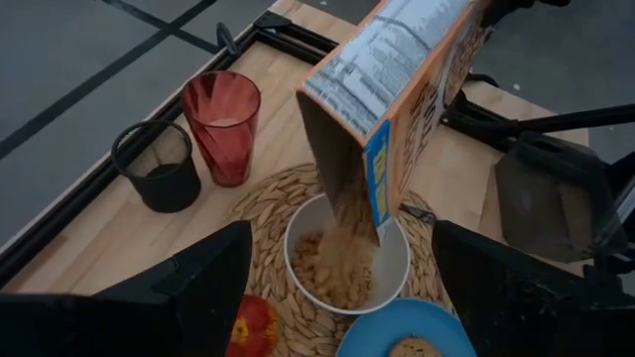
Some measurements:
**Question:** distance gripper fingertips→the white bowl near (343, 267), in meters? Just the number.
**Answer:** 0.276

